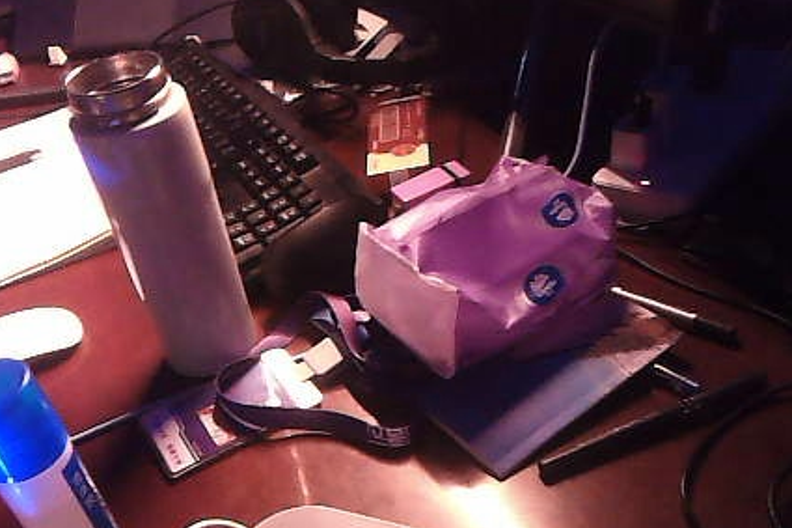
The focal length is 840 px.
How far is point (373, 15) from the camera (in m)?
0.86
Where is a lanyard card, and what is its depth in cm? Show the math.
Location: (202, 431)
Endpoints: (152, 447), (213, 416)
Span in pixels = √((213 − 152)² + (447 − 416)²) = 68 px
Actual span ≈ 4.2 cm
Distance from the camera = focal length × actual span ÷ span in pixels = 840 × 4.2 ÷ 68 = 51.9 cm
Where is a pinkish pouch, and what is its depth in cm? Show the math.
Location: (500, 265)
Endpoints: (356, 295), (615, 233)
Span in pixels = √((615 − 356)² + (295 − 233)²) = 266 px
Actual span ≈ 15.8 cm
Distance from the camera = focal length × actual span ÷ span in pixels = 840 × 15.8 ÷ 266 = 49.9 cm
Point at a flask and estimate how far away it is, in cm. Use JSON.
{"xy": [163, 208], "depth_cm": 47.8}
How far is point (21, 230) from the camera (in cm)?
74.2
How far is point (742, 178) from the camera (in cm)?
58.8
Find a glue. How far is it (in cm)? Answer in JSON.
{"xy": [58, 495], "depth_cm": 38.1}
